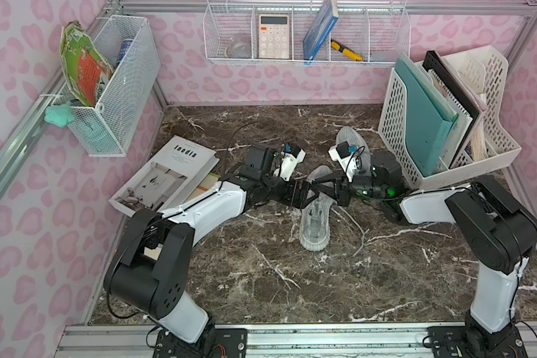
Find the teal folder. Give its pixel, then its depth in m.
(431, 115), 0.784 m
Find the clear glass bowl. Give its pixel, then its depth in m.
(237, 50), 0.957 m
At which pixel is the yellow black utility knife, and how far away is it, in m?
(334, 43), 1.007 m
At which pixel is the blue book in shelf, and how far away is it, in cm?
(317, 39), 91.8 cm
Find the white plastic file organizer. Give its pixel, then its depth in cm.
(481, 69), 95.4 cm
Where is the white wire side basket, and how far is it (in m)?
(105, 129), 0.745 m
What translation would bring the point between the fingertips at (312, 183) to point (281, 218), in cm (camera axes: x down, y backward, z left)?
10.8, -7.4, 8.7
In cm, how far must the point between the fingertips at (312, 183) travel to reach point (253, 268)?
26.1
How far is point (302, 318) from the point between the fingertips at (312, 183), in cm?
31.3
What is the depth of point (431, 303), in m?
0.811
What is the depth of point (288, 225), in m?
0.938
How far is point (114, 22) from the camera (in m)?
0.915
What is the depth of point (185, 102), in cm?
127.3
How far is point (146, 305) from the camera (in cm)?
44.9
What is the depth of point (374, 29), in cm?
102.5
